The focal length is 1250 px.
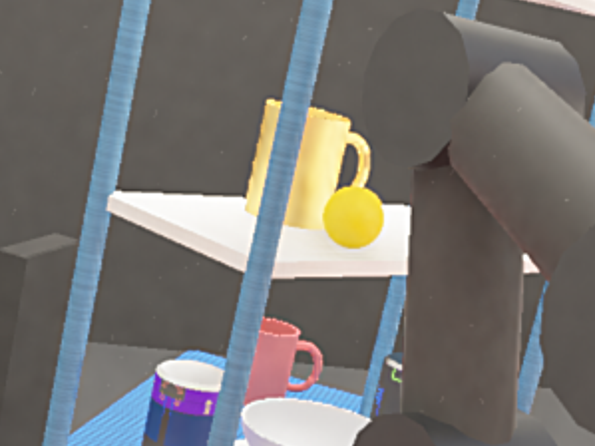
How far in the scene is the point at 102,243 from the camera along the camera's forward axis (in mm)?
1119

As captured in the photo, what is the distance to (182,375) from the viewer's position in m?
1.17

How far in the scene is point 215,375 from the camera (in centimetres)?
118.9

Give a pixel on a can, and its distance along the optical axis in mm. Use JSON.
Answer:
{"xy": [178, 425], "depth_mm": 1157}

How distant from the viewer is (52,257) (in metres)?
2.68

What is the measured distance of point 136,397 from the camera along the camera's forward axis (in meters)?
1.45

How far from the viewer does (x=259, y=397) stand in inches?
58.76

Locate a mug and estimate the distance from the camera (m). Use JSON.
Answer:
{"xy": [311, 166], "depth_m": 1.143}

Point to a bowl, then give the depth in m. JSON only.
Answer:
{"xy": [303, 435], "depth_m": 1.342}

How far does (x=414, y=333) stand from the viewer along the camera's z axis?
2.709 ft

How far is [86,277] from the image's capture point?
1.12 meters
